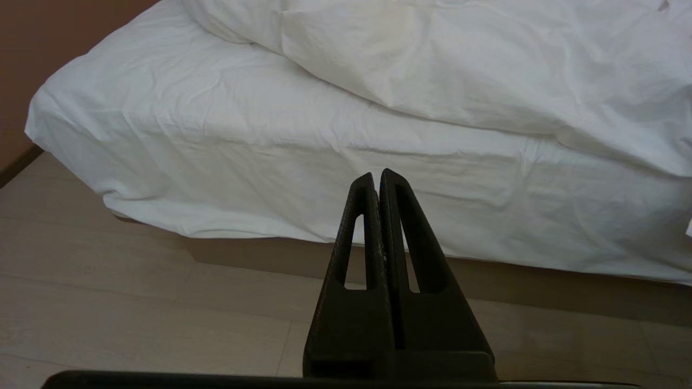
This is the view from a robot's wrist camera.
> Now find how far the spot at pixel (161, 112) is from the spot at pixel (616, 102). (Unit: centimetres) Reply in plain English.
Taking depth into account, the spot at pixel (616, 102) and the spot at pixel (161, 112) are 70.1 centimetres apart.
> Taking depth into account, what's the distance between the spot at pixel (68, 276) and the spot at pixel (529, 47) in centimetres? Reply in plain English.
The distance of the spot at pixel (68, 276) from the spot at pixel (529, 47) is about 128.9 centimetres.
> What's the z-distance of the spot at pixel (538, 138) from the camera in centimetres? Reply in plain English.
Measured from the camera, the spot at pixel (538, 138) is 51.9 centimetres away.
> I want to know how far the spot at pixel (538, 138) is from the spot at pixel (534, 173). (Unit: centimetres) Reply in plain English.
The distance of the spot at pixel (538, 138) from the spot at pixel (534, 173) is about 5.3 centimetres.
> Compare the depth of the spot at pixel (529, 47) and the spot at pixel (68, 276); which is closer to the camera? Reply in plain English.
Of the spot at pixel (529, 47) and the spot at pixel (68, 276), the shallower in depth is the spot at pixel (529, 47).
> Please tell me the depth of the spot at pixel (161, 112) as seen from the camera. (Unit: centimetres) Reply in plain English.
From the viewpoint of this photo, the spot at pixel (161, 112) is 61.7 centimetres away.
